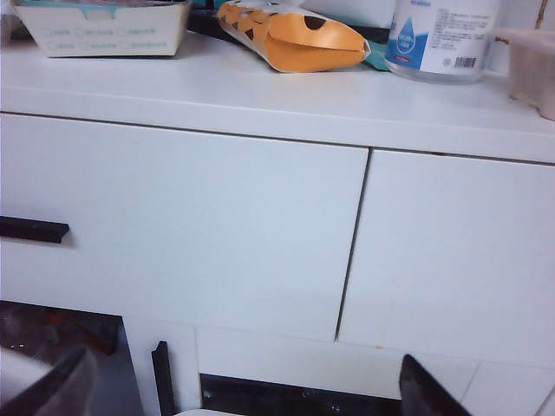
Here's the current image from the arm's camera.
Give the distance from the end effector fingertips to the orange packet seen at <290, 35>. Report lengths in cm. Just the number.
26.5
